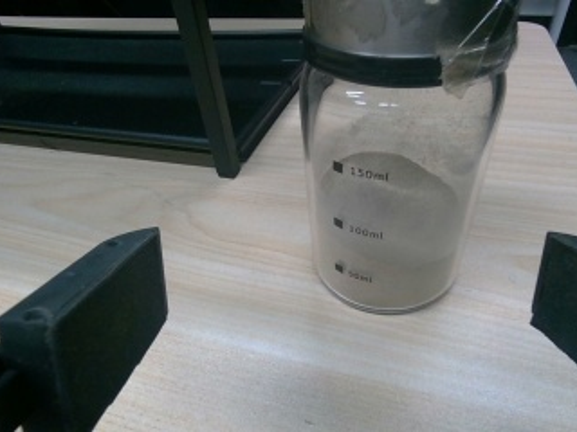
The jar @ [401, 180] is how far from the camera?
13.9 cm
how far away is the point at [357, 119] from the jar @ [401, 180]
2.8 cm
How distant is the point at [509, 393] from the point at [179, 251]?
17.8 cm
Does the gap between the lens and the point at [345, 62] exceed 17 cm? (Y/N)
N
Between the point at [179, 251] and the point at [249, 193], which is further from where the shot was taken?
the point at [249, 193]
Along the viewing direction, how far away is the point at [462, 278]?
19.6 cm
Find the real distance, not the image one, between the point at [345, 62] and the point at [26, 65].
46.2 cm
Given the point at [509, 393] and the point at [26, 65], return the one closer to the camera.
the point at [509, 393]
